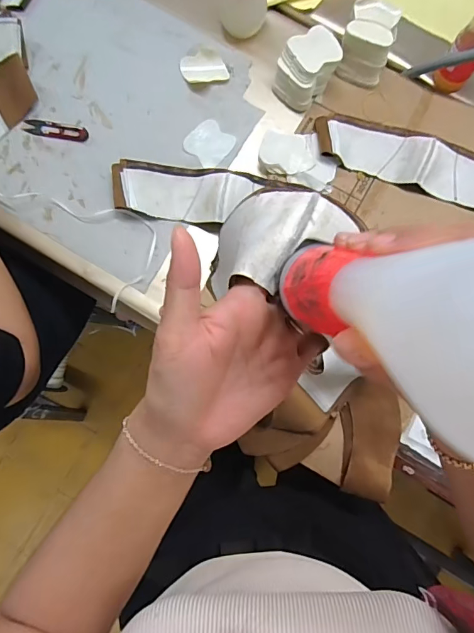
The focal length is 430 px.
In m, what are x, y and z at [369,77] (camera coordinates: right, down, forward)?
(0.199, -0.357, 0.638)

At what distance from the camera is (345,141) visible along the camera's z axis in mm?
636

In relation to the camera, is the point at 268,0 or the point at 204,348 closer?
the point at 204,348

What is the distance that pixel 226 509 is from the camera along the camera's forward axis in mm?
459

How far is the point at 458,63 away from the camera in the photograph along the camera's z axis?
24.20 inches

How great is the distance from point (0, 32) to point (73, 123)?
0.543 ft

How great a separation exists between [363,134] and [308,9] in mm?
229

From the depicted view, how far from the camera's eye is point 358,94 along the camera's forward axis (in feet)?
2.14

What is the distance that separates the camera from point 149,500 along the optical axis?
10.51 inches

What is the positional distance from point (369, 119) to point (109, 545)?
2.105ft

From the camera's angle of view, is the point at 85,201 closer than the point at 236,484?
No

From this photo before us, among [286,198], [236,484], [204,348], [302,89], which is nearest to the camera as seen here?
[204,348]

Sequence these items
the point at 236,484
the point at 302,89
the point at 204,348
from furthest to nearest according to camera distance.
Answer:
the point at 302,89, the point at 236,484, the point at 204,348

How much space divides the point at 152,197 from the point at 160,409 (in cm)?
45.5

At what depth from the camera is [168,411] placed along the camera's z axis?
228mm

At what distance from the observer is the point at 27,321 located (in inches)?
21.90

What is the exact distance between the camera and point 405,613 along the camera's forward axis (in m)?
0.25

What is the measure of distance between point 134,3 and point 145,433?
0.71 m

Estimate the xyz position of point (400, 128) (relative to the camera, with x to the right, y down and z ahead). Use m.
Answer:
(0.244, -0.281, 0.637)

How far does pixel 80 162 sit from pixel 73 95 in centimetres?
11.0

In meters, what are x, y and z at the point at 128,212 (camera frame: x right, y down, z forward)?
(-0.159, -0.152, 0.627)

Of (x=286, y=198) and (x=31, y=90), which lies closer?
(x=286, y=198)

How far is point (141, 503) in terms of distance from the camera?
0.869ft
